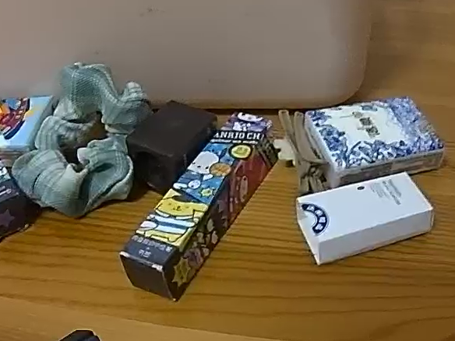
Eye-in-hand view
Is the white box located at [350, 219] less than 2.2 centimetres wide from edge to edge? Yes or no? -> No
vertically in the picture, does the white box located at [350, 219] go down or up to reach the blue-and-white patterned box located at [377, 138]? -> Up
